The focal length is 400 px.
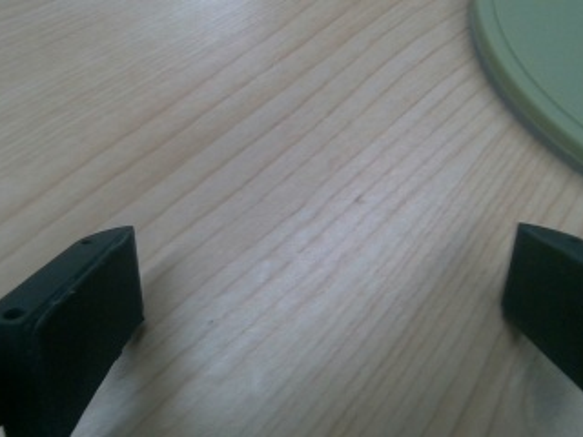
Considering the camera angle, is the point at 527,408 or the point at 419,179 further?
the point at 419,179

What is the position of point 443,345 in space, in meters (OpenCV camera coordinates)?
(0.036, 0.030, 0.095)

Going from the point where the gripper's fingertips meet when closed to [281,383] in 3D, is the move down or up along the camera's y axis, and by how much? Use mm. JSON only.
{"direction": "down", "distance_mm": 31}

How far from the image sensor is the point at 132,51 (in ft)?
0.45

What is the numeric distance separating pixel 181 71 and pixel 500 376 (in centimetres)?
12.9

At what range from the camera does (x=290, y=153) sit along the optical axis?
11.9cm

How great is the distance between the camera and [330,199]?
0.369 ft

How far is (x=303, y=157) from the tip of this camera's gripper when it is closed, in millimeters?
26

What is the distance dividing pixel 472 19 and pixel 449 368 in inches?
4.65

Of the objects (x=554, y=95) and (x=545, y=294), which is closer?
(x=545, y=294)

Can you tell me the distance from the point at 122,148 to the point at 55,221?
0.095 feet

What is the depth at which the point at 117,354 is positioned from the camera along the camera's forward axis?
2.94 inches

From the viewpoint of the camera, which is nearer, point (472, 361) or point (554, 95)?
point (472, 361)

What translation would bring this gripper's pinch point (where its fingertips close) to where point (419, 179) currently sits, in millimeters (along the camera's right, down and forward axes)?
(31, -19, 1)

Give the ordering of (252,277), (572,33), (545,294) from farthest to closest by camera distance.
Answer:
(572,33) → (252,277) → (545,294)

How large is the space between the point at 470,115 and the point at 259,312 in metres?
0.09

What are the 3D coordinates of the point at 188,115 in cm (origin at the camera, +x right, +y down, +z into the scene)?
(-3.3, -3.3, 12.5)

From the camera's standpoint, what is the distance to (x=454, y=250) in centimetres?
10.6

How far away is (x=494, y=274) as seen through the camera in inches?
4.05

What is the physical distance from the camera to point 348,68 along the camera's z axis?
134mm

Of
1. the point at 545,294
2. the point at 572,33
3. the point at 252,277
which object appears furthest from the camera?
the point at 572,33

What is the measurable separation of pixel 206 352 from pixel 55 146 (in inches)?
3.17

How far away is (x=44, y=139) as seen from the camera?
0.12 metres

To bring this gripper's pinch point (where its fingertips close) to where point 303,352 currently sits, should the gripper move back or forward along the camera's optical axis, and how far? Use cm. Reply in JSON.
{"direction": "back", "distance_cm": 1.9}

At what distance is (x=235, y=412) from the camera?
0.09 m

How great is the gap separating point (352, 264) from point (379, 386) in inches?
1.17

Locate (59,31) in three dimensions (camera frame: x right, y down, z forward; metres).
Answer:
(-0.086, -0.069, 0.143)
